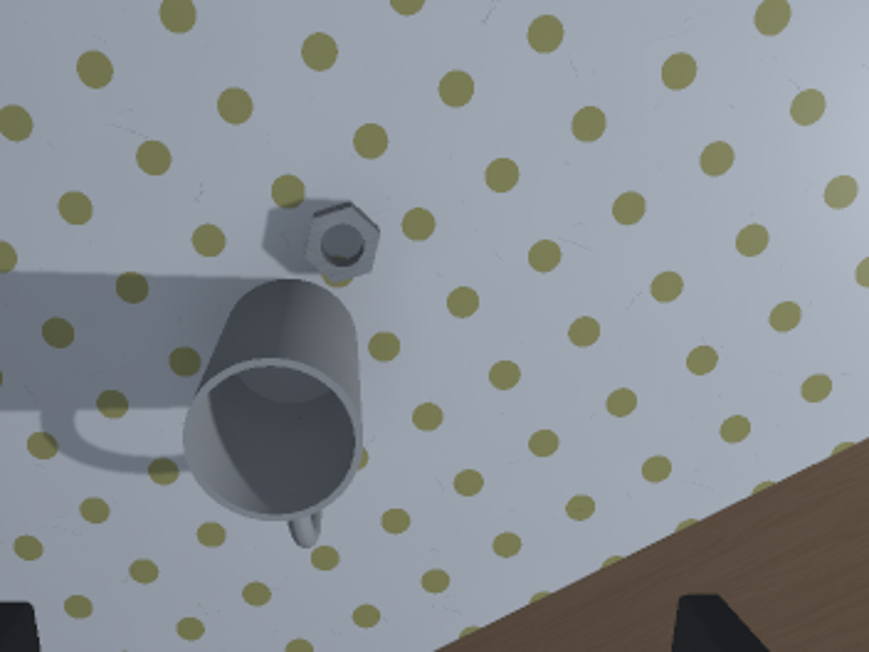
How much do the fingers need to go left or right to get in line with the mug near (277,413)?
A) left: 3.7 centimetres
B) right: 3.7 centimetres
A
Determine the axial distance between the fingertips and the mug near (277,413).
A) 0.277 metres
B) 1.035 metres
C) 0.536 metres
A
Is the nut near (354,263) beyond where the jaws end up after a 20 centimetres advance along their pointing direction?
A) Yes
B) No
A
